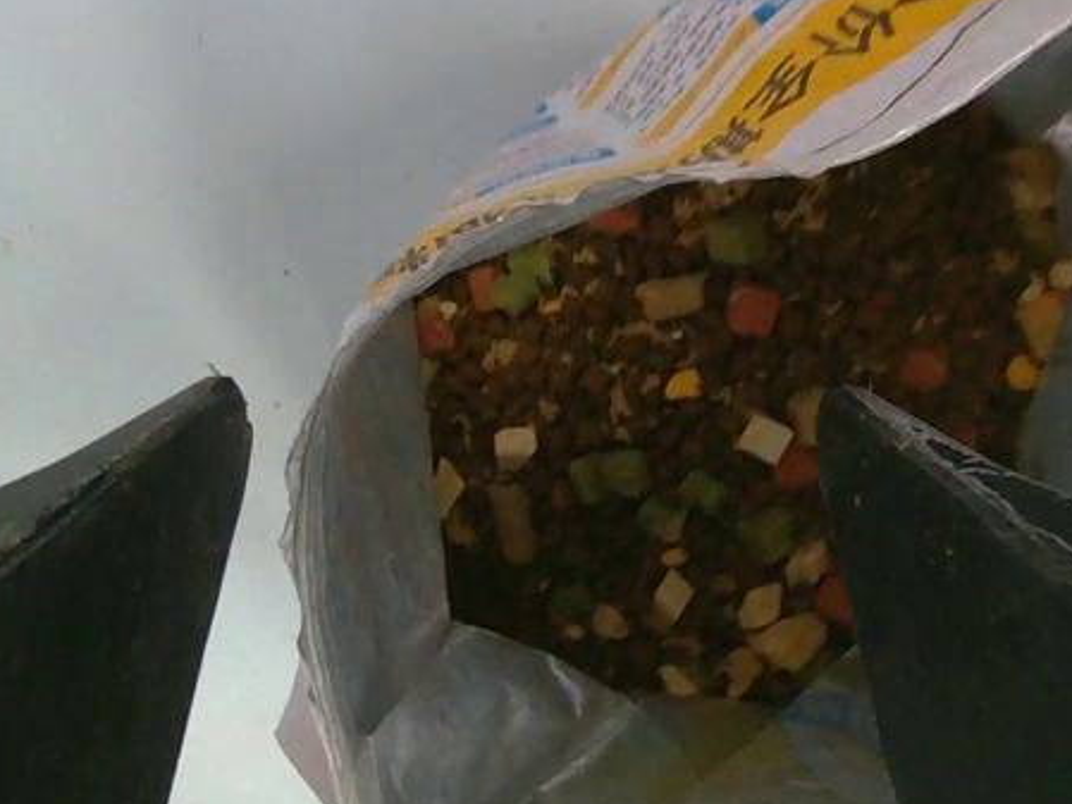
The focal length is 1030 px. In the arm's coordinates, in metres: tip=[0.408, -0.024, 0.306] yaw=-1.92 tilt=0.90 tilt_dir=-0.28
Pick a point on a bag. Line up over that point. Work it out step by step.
Bag: at (1063, 20)
Where the gripper would land: (572, 354)
Error right in the image ≈ 0.078 m
Error up in the image ≈ 0.056 m
Image right, in the arm's axes = (cos(yaw), sin(yaw)) = (cos(-1.92), sin(-1.92)) = (-0.342, -0.940)
Image up, in the arm's axes = (-sin(yaw), cos(yaw)) = (0.940, -0.342)
Move = error right * image right + error up * image up = 0.078 * (-0.342, -0.940) + 0.056 * (0.940, -0.342) = (0.026, -0.092) m
New position = tip + move = (0.408, -0.024) + (0.026, -0.092) = (0.434, -0.116) m
Length of the move = sqrt(0.026^2 + (-0.092)^2) = 0.096 m
Lined up before the move (within 0.02 m)? 0.096 >= 0.02, so no
